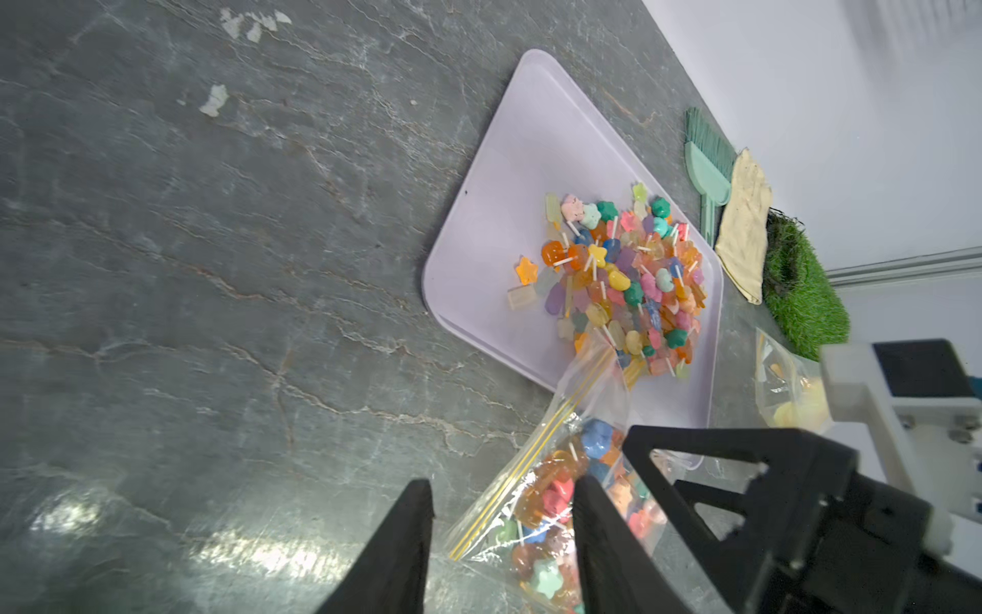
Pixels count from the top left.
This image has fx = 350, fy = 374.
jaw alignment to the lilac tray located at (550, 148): 5.3 cm to the right / 6.3 cm up
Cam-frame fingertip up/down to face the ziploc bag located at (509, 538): Down
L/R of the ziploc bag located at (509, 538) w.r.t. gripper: Right
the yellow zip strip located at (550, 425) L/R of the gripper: Right
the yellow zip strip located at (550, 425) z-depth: 27.4 cm
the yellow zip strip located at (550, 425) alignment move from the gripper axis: 4.5 cm to the right / 11.7 cm down
